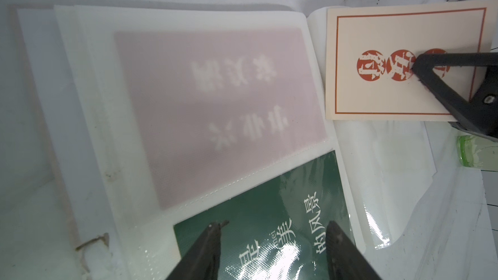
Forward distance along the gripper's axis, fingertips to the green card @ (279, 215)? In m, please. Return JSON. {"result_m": 0.040}
